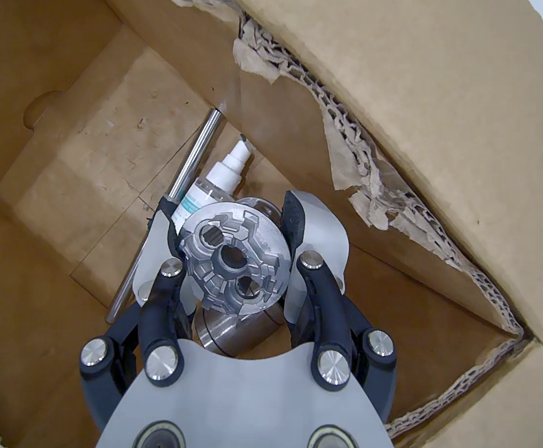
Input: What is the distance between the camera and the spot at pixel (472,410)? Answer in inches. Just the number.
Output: 3.5
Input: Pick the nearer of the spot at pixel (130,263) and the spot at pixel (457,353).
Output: spot at pixel (457,353)
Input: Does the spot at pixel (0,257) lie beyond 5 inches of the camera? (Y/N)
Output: Y
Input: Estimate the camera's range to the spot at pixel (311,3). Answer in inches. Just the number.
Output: 2.3
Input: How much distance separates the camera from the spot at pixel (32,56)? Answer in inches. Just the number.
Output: 5.4
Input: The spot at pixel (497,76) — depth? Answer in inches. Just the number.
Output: 2.8
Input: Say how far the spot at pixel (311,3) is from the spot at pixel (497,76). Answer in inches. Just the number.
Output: 2.7
